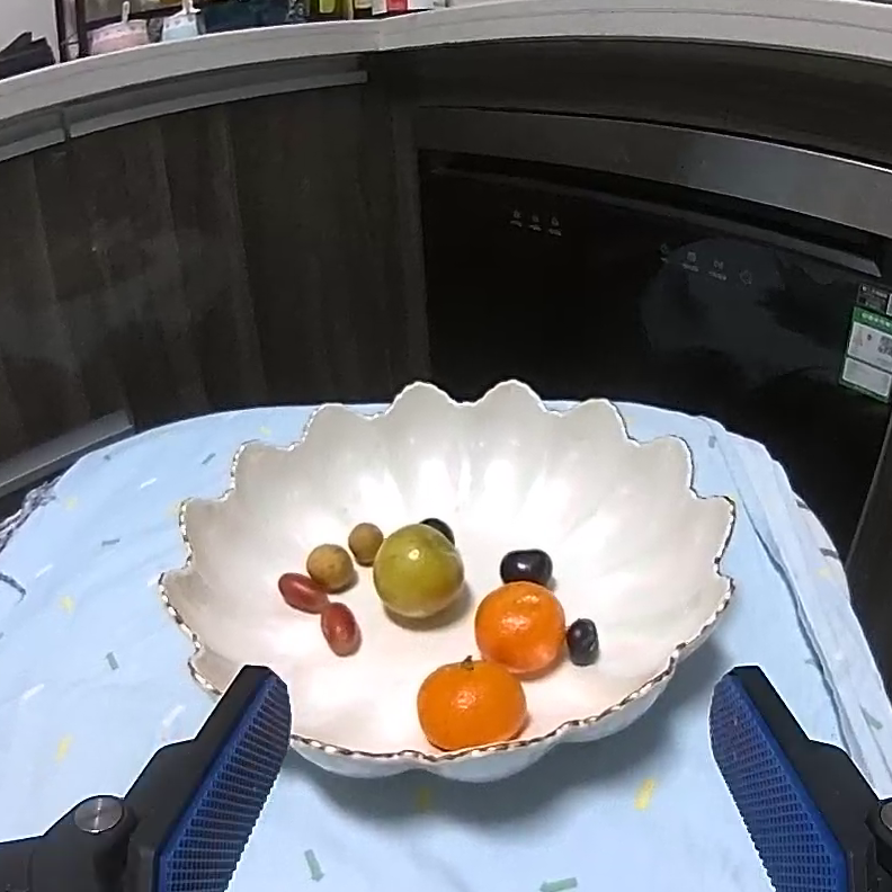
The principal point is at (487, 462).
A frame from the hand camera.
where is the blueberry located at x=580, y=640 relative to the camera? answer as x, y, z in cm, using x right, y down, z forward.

(3.9, 7.5, 32.6)

